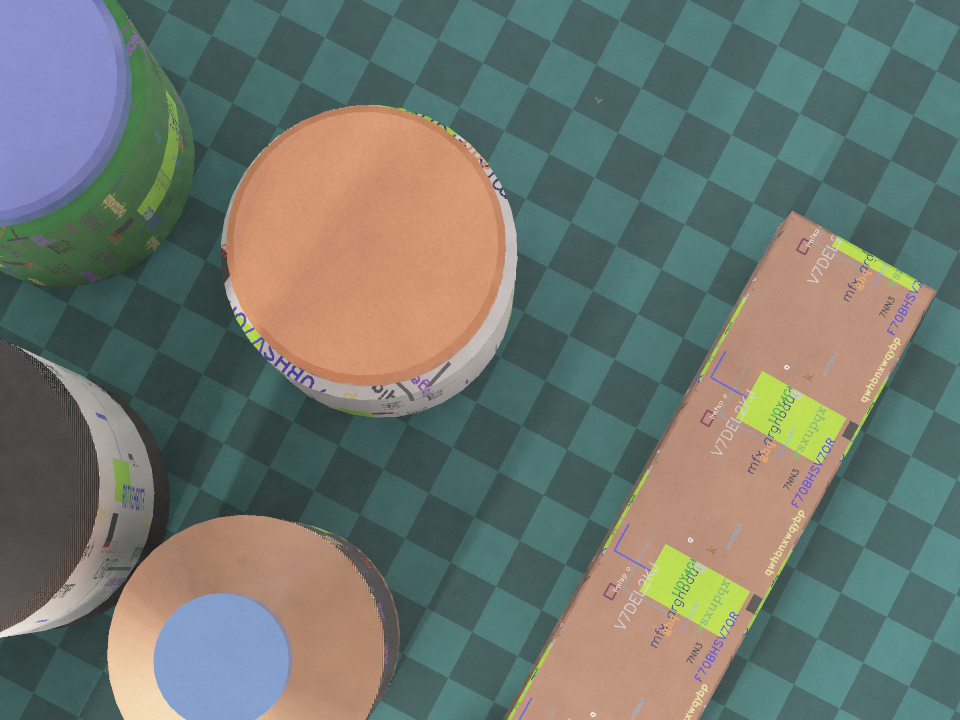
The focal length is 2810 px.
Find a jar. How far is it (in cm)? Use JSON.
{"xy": [371, 259], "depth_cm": 71.4}
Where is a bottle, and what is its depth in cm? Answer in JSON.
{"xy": [253, 626], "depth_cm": 62.2}
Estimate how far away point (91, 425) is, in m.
0.682
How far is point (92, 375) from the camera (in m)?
0.827
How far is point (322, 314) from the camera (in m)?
0.713
